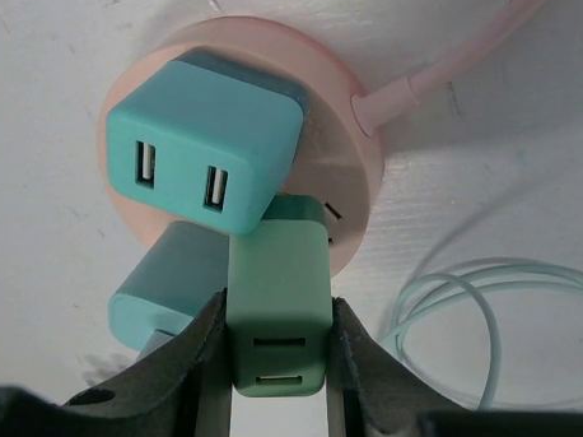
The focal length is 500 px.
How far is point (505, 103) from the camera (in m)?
0.162
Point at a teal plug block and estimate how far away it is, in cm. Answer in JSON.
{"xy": [203, 139], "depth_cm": 11.4}
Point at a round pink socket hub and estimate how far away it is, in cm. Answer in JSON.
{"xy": [339, 161], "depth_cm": 15.7}
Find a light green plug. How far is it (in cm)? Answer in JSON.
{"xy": [279, 283], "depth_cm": 12.4}
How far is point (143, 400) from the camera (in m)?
0.074
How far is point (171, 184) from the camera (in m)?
0.121
